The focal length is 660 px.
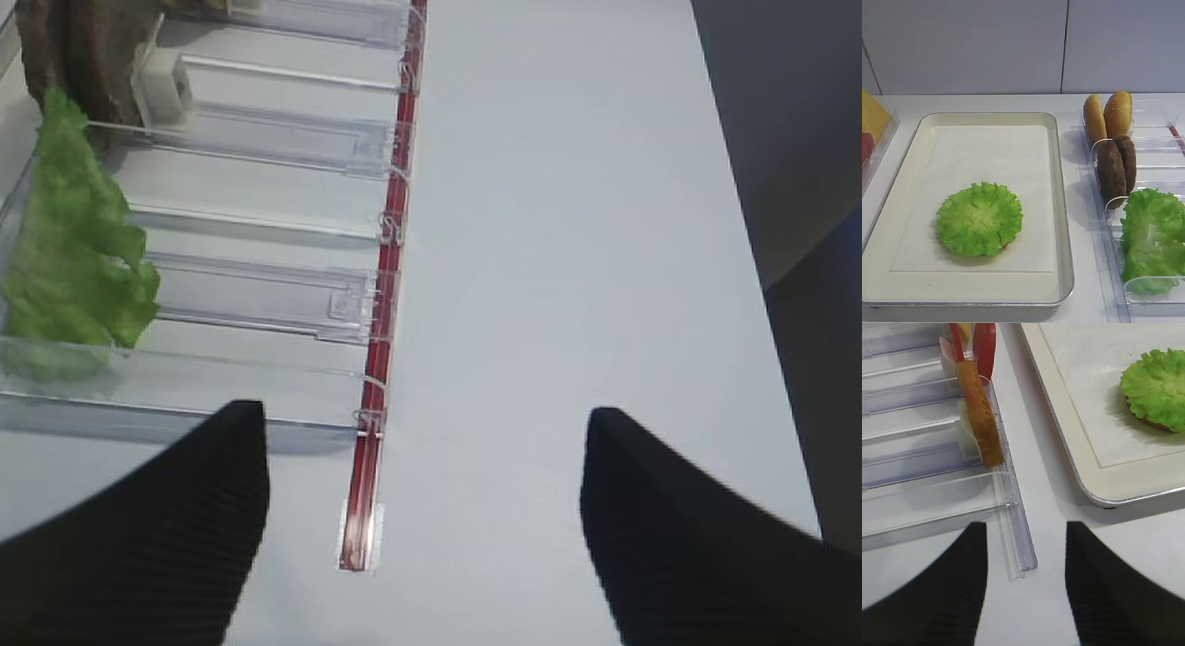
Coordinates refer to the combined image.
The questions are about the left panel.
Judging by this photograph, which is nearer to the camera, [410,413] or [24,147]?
[410,413]

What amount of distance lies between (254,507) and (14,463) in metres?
0.210

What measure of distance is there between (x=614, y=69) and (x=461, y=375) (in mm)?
256

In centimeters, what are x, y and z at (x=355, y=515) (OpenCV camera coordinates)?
(-3.3, 8.8, 27.3)

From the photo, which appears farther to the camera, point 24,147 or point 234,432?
point 24,147

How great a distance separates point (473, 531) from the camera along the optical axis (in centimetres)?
27.6

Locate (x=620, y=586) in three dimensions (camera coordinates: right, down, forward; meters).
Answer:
(0.029, 0.044, 0.103)

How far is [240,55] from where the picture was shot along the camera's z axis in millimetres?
406

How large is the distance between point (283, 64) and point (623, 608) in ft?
1.254

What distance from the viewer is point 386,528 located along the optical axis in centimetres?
27.2

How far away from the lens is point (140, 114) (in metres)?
0.335

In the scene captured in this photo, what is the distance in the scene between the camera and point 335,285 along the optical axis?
12.93 inches

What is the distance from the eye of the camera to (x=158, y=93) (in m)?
0.335

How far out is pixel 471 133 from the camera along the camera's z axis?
1.299 feet

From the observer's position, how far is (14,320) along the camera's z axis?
0.267 meters

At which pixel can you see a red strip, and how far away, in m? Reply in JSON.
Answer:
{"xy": [385, 351], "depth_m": 0.313}

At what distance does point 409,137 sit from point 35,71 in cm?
18.7

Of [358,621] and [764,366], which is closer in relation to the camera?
[358,621]
